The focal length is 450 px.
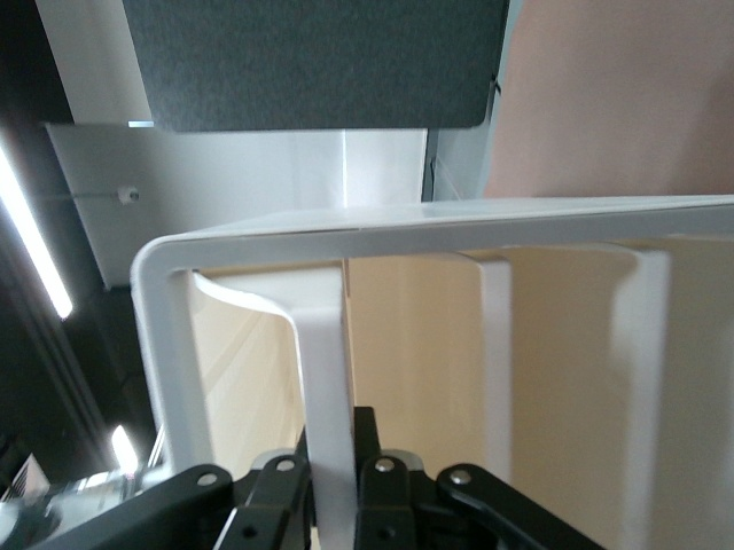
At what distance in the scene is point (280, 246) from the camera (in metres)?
0.16

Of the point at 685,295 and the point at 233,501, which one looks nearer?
the point at 233,501

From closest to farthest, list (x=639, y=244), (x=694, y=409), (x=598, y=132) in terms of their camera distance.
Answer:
(x=639, y=244) → (x=694, y=409) → (x=598, y=132)

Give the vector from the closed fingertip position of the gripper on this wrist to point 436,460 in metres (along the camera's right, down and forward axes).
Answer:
(0.055, 0.059, 0.135)

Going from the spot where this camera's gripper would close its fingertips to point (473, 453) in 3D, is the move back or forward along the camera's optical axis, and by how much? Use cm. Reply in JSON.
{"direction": "forward", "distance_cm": 6.9}

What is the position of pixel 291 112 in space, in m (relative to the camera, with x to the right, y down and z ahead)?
(-0.449, -0.954, 2.527)

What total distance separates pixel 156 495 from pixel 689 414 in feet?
0.87

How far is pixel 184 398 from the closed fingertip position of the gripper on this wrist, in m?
0.07

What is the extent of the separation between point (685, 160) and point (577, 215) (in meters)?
0.17

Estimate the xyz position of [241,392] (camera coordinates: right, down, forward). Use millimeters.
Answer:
(-71, 62, 242)

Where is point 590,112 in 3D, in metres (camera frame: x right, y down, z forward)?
(0.192, -0.147, 0.387)

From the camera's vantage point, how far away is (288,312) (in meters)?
0.12

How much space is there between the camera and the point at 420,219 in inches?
6.82

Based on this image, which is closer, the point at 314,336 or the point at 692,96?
the point at 314,336

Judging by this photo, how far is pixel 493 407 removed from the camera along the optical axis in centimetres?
19.5

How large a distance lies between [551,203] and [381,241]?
0.13 metres

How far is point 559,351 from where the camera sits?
9.39 inches

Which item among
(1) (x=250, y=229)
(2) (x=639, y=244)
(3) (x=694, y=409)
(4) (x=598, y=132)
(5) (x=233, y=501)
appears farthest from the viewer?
(4) (x=598, y=132)

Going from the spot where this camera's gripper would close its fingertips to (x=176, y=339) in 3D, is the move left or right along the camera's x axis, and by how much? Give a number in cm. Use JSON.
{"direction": "left", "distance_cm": 6.4}

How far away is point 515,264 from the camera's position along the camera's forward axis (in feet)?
0.68

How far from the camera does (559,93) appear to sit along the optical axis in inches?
17.20

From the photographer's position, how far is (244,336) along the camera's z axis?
0.841 feet

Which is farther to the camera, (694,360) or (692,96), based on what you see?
(692,96)

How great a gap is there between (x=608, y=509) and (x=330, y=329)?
0.20 meters

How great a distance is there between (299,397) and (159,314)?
6.79 inches

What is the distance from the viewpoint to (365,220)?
190mm

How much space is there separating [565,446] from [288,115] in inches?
101.12
